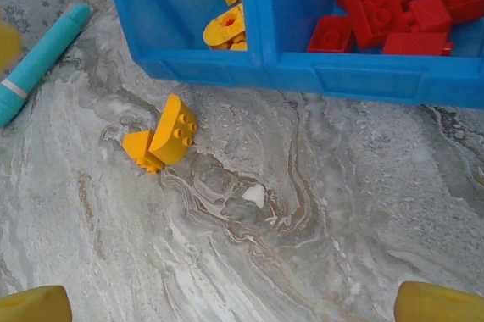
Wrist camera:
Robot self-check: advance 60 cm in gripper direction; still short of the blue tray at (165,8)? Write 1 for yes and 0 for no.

0

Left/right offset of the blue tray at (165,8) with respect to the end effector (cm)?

left by 6.7

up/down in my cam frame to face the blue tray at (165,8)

up

